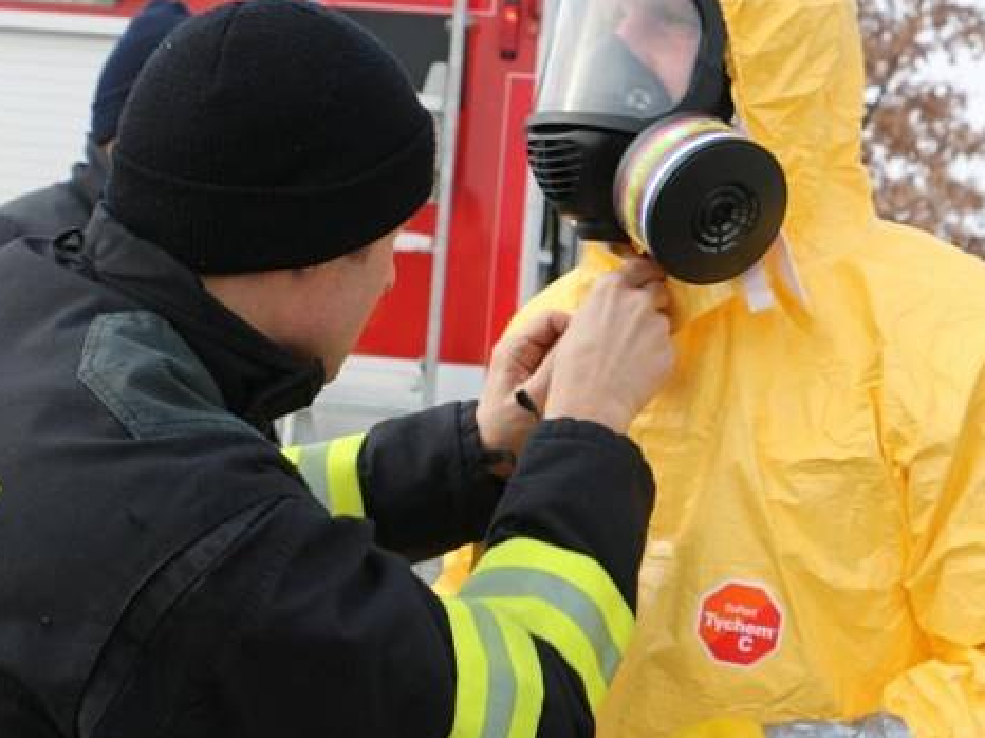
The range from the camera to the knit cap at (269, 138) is 1.5 m.
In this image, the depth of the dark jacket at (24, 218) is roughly 2.8 m.
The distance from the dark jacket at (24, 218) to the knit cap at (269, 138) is 1.4 m.
